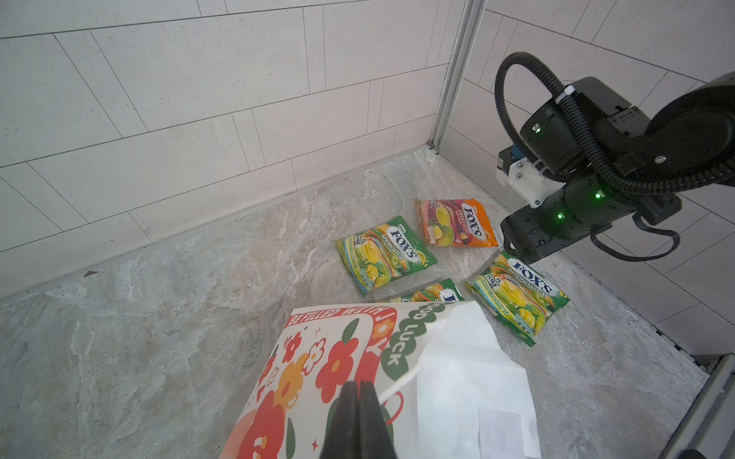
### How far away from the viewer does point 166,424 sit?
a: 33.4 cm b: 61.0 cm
a: 33.4 cm

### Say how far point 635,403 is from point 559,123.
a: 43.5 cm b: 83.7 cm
a: 43.5 cm

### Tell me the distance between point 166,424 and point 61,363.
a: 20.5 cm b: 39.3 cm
a: 20.5 cm

